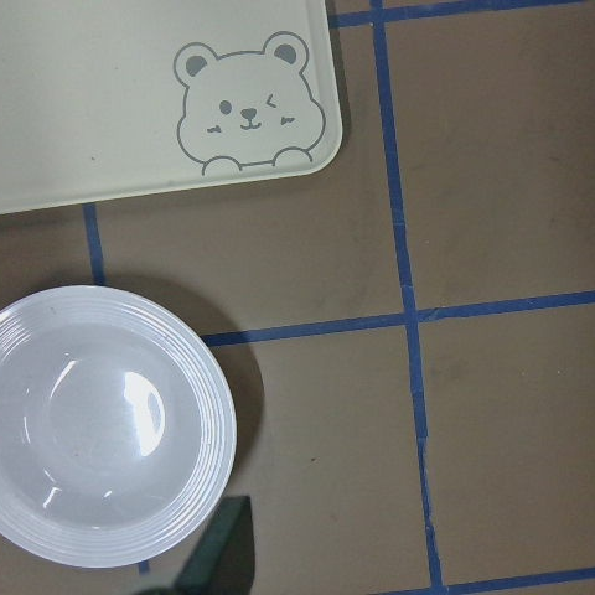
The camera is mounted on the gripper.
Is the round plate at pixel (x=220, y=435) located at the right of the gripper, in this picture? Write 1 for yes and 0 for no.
0
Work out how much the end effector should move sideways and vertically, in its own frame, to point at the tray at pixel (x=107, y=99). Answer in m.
0.225 left and 0.178 up
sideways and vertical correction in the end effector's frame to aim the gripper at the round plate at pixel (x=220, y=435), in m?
0.139 left and 0.082 down
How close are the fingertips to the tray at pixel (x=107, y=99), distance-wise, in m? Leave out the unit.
0.418
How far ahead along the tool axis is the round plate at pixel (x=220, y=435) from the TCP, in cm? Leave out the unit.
28.2
